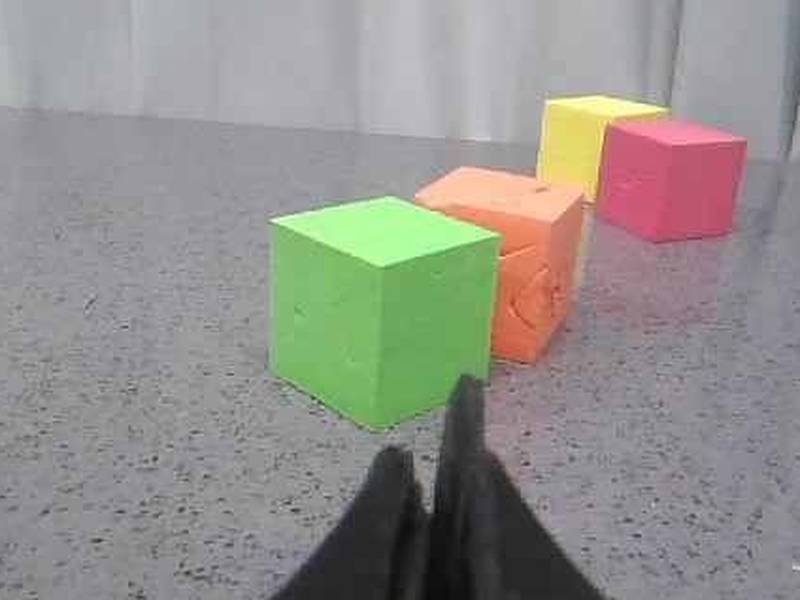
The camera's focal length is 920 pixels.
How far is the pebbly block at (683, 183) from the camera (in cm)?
55.1
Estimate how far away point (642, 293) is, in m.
0.47
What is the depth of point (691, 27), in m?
0.74
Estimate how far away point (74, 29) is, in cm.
74.7
